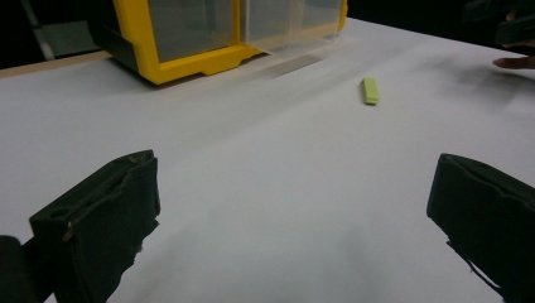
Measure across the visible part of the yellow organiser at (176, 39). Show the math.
Actual span ≈ 31.2 cm
Edge pixels: (95, 42), (327, 42)
Apparent span = 327 − 95 = 232 px
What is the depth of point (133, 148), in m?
0.218
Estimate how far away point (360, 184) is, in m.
0.201
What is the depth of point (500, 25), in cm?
28.8
